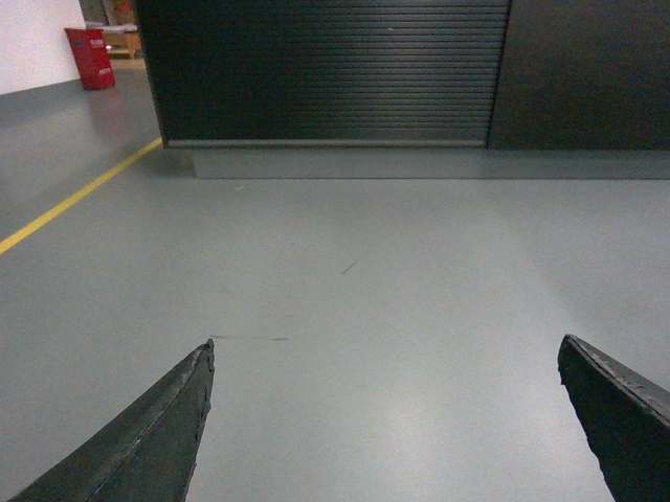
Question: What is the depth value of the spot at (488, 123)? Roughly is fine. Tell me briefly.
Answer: 1.7 meters, roughly.

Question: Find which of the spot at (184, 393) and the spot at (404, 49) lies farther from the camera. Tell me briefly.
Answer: That would be the spot at (404, 49).

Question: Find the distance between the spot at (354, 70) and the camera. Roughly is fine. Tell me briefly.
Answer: Its depth is about 1.6 meters.

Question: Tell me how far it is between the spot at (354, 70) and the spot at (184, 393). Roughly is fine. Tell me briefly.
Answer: Around 1.7 meters, point to point.

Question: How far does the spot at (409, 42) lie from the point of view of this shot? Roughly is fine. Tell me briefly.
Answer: The spot at (409, 42) sits about 1.5 meters away.

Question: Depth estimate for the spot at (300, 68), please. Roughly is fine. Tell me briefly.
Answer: About 1.6 meters.

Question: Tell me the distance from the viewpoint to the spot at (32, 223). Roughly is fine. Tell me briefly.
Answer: Roughly 1.5 meters from the viewpoint.

